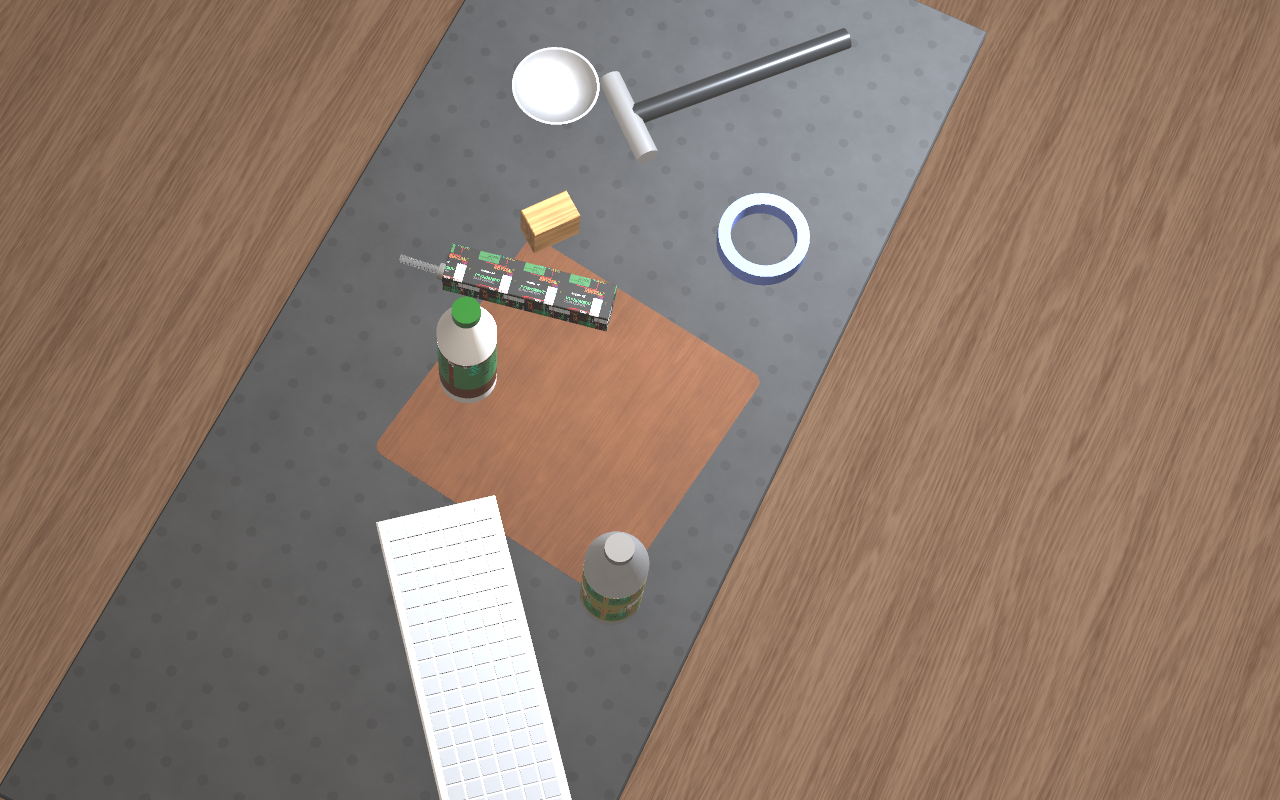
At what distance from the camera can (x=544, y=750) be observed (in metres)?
2.230

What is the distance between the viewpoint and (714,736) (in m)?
3.088

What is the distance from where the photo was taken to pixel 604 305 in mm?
2389

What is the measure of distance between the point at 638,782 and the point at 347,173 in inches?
41.06

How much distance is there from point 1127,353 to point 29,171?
5.605 ft

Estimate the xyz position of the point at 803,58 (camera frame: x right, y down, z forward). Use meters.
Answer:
(0.191, -0.398, 2.533)

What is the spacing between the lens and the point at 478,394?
7.738 ft

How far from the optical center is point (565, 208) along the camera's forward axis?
2.414 metres

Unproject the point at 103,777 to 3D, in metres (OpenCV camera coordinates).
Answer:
(-0.545, 0.384, 2.209)

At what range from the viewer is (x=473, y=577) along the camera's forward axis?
2293mm

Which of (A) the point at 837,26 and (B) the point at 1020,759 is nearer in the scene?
(A) the point at 837,26

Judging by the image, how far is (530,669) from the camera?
2262mm

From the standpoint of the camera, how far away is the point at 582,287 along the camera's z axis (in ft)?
7.859

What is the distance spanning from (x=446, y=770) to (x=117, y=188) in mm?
1449

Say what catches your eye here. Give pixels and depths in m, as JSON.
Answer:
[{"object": "box", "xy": [529, 287], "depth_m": 2.391}]

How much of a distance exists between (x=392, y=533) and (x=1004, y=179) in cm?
149.1

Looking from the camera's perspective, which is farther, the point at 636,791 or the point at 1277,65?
the point at 1277,65
